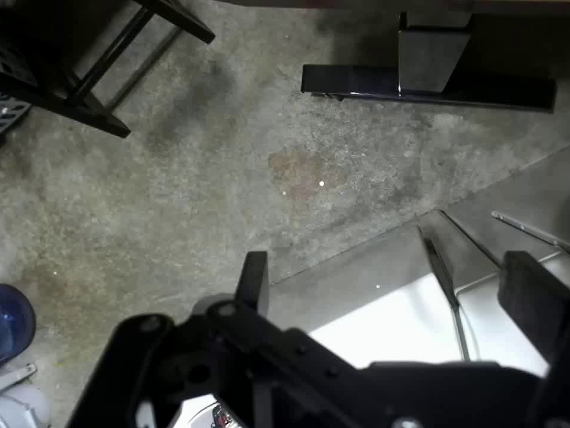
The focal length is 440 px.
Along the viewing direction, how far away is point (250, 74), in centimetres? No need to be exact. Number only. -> 133
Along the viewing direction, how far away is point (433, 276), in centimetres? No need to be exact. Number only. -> 44
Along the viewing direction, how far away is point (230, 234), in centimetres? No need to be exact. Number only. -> 141
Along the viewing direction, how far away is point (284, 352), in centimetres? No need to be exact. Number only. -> 9
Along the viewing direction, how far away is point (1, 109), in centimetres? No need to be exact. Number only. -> 137
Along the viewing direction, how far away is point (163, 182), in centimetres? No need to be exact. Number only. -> 145
